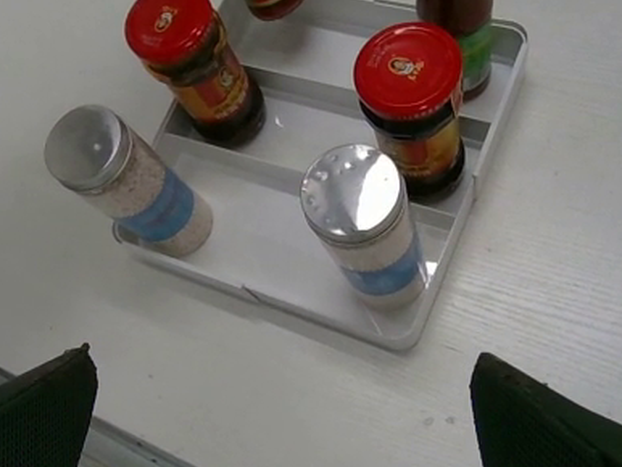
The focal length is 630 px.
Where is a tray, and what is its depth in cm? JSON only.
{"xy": [263, 255], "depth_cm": 52.1}
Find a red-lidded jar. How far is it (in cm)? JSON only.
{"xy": [176, 34], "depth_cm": 43.5}
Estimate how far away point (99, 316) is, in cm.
55.0
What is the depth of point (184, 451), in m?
0.494
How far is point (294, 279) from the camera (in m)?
0.508
